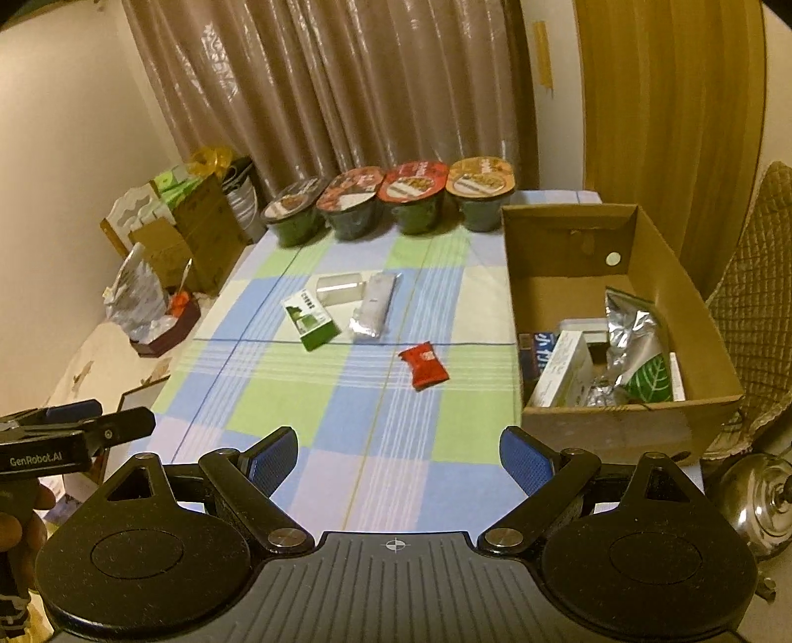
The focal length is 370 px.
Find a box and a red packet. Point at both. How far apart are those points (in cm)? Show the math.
Box: at (693, 307), depth: about 30.1 cm
Red packet: at (423, 365), depth: about 47.0 cm
Offset across the image: about 29.0 cm
Depth offset = 47.0 - 30.1 = 16.9 cm
Straight-line distance = sqrt(offset across the image^2 + depth offset^2) = sqrt(29.0^2 + 16.9^2) = 33.6 cm
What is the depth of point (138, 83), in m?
1.34
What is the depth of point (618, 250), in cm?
48.3
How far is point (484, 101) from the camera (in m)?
1.27
